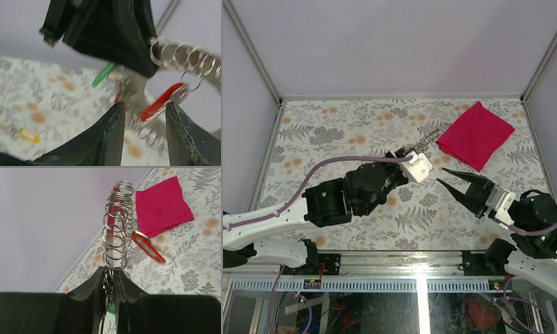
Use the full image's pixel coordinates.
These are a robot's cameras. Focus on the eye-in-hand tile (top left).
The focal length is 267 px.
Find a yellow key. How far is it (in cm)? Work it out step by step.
Location: (28, 135)
Edges: (19, 130), (39, 140)
Size in the image = √((39 − 19)² + (140 − 130)²) = 22 px
Actual size ≈ 4.9 cm
Distance = focal length × actual size ÷ size in the image = 267 × 4.9 ÷ 22 = 59.5 cm
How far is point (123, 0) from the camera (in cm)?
17.6
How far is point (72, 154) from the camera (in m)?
0.077
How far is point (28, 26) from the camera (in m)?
0.820
